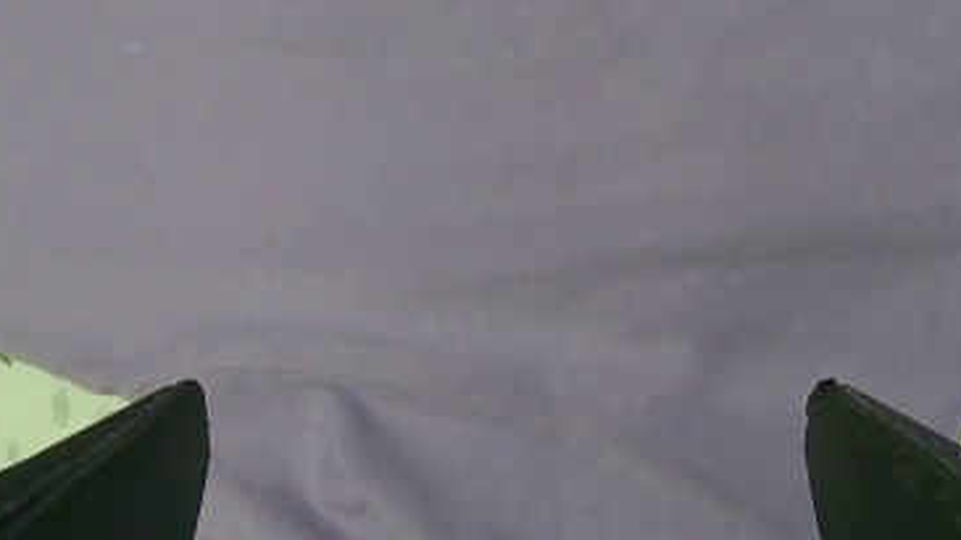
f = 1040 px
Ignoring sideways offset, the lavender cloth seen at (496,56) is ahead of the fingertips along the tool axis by 13.3 centimetres.
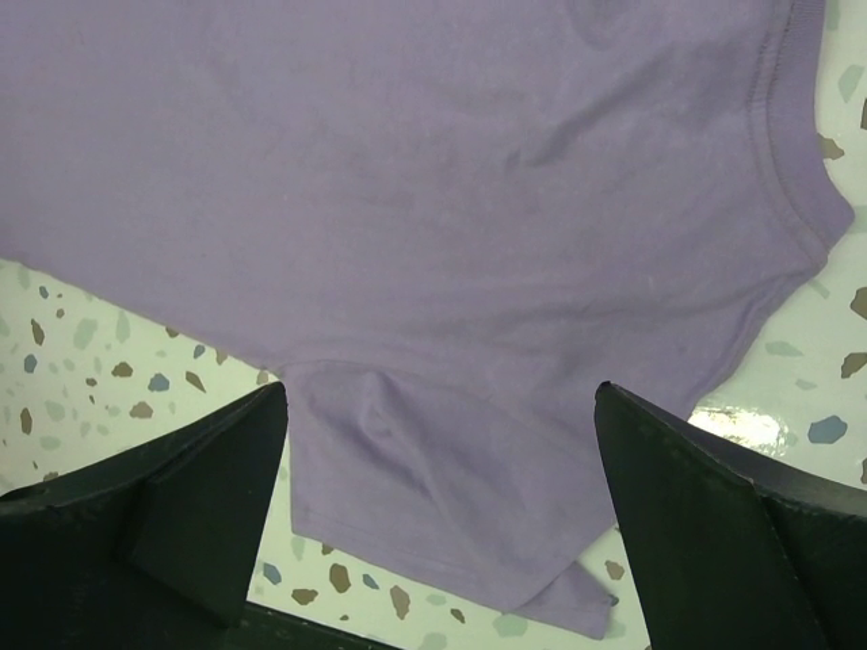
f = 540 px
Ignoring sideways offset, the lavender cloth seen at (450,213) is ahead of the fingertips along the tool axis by 14.4 centimetres.
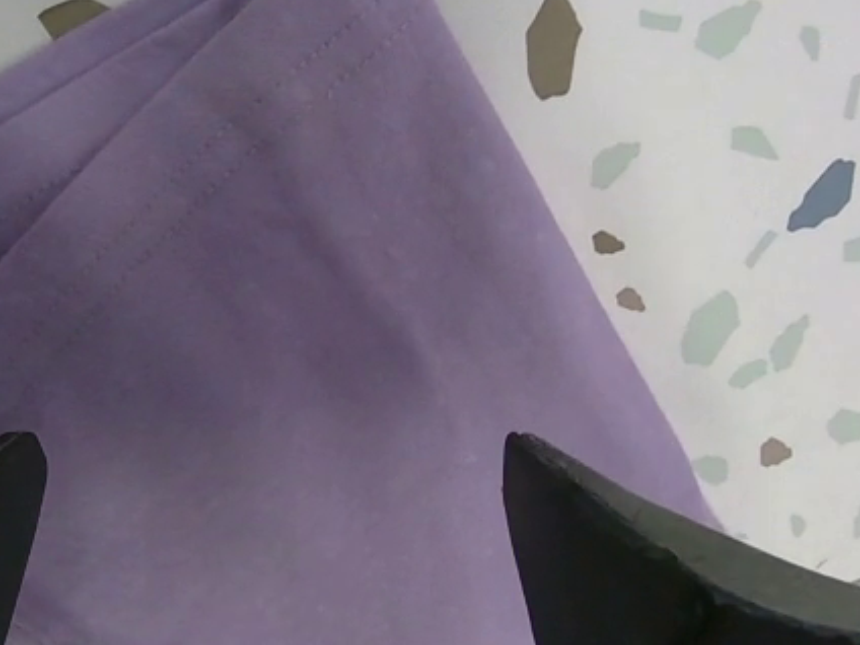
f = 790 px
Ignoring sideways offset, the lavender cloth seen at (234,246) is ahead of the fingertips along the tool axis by 3.8 centimetres.
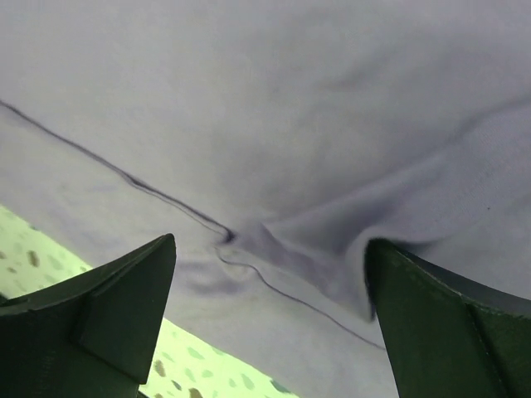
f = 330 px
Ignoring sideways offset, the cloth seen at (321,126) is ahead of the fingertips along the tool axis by 4.6 centimetres.
